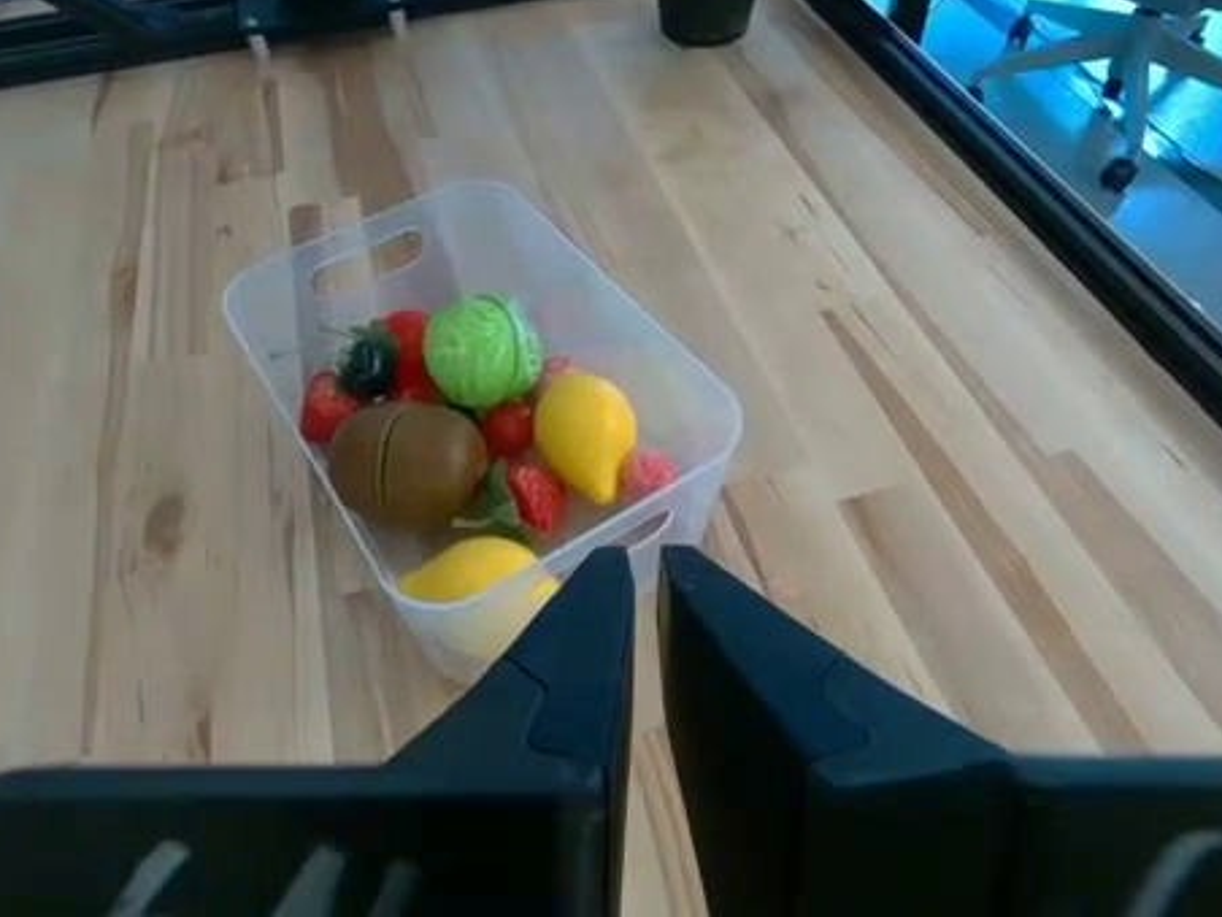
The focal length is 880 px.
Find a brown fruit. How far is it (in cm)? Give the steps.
Location: (409, 458)
Endpoints: (328, 465), (487, 465)
Apparent span = 487 − 328 = 159 px
True span ≈ 6.7 cm
Distance = focal length × true span ÷ apparent span = 880 × 6.7 ÷ 159 = 37.1 cm
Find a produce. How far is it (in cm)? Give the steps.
Location: (585, 417)
Endpoints: (566, 480), (603, 379)
Apparent span = √((603 − 566)² + (480 − 379)²) = 108 px
True span ≈ 4.1 cm
Distance = focal length × true span ÷ apparent span = 880 × 4.1 ÷ 108 = 33.4 cm
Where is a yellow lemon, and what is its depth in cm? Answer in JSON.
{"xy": [482, 561], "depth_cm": 29.8}
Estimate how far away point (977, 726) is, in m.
0.321
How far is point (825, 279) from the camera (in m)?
0.477
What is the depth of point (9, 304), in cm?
49.5
